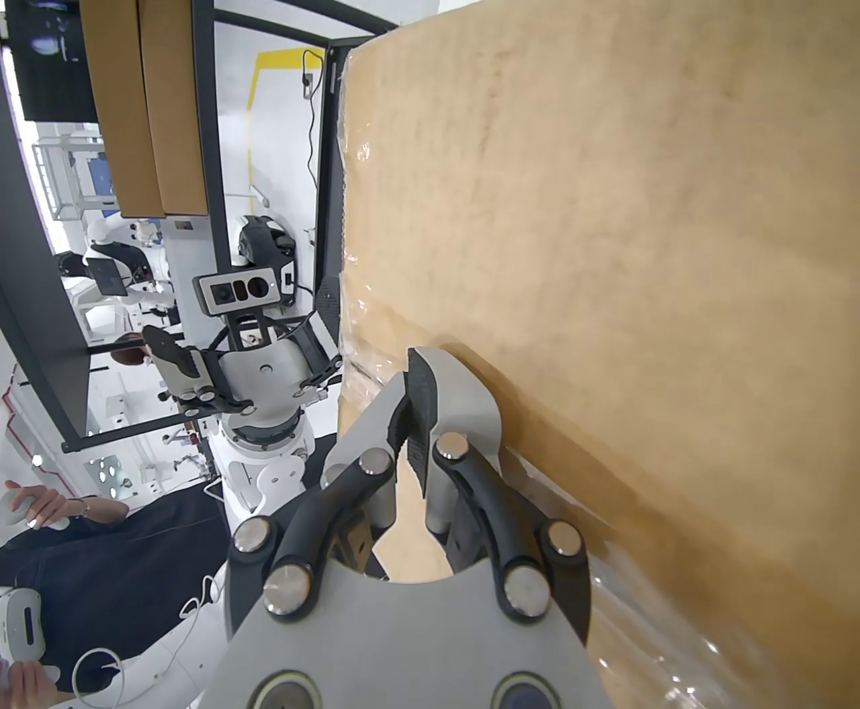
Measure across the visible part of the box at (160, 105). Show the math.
True size ~ 12.1 cm
Endpoints: (96, 111), (196, 102)
Size in pixels = sqrt((196 - 96)**2 + (111 - 102)**2) = 100 px
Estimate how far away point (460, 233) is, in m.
0.113
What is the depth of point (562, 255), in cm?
9.0
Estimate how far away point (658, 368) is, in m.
0.079
